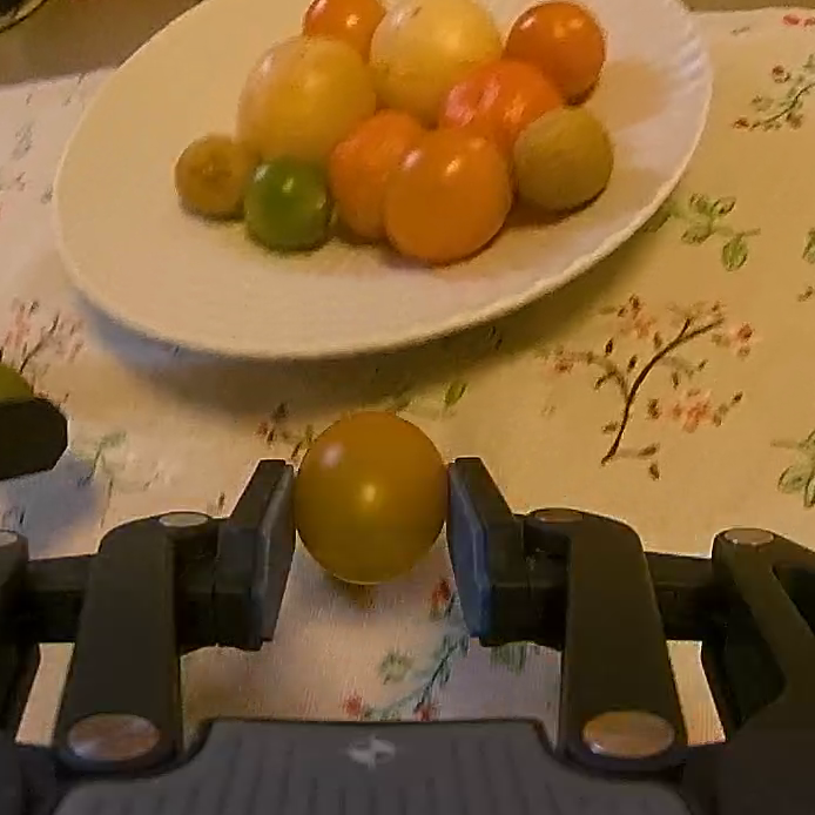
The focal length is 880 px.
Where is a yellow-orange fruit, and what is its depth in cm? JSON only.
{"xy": [371, 498], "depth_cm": 13.3}
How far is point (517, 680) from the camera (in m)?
0.169
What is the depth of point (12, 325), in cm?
29.0
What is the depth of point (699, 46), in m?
0.240
